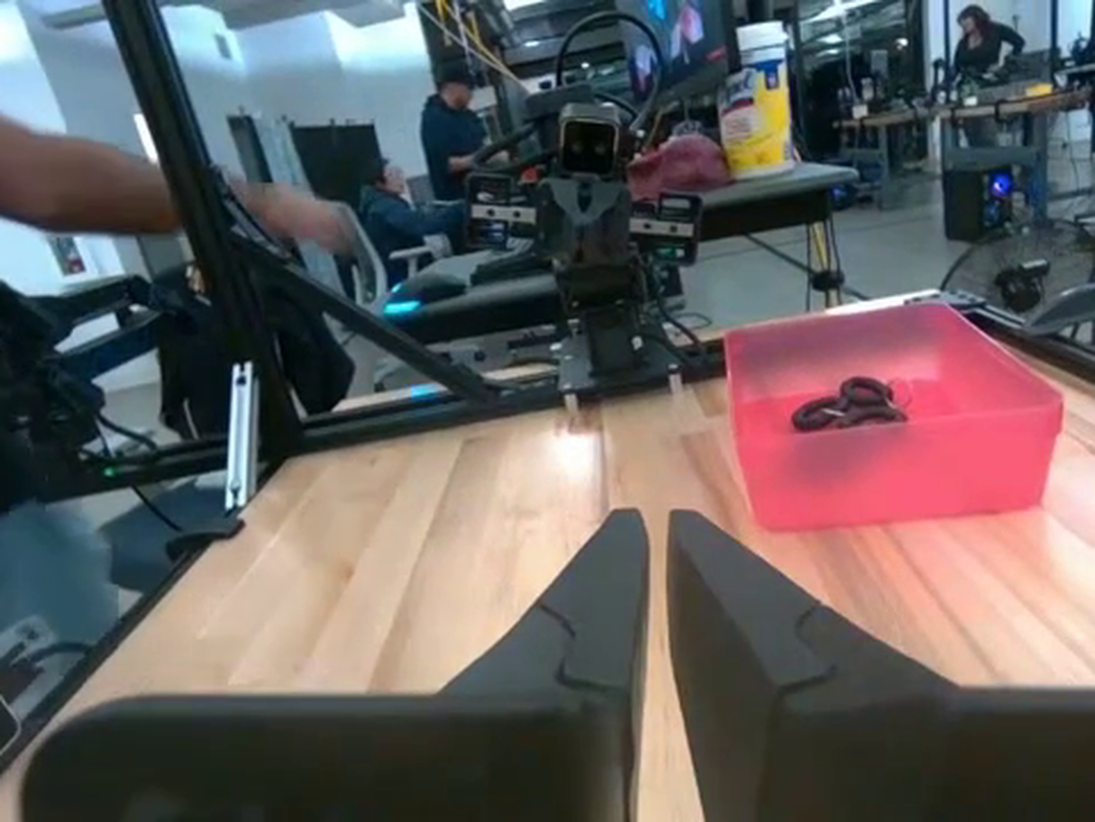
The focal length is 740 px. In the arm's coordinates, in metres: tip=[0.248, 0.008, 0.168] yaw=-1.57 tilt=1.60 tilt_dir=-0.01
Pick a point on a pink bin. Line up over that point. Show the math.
Pink bin: pixel (954, 464)
Where the gripper would land: below the image
Error right in the image: about 0.181 m
Error up in the image: about 0.298 m
Image right, in the arm's axes = (cos(yaw), sin(yaw)) = (cos(-1.57), sin(-1.57)) = (0.001, -1.000)
Image up, in the arm's axes = (-sin(yaw), cos(yaw)) = (1.000, 0.001)
Move = error right * image right + error up * image up = 0.181 * (0.001, -1.000) + 0.298 * (1.000, 0.001) = (0.298, -0.181) m
Goal = tip + move = (0.248, 0.008) + (0.298, -0.181) = (0.546, -0.173) m
Length of the move = sqrt(0.298^2 + (-0.181)^2) = 0.349 m
Lined up to begin with (within 0.02 m)? 0.349 >= 0.02, so no
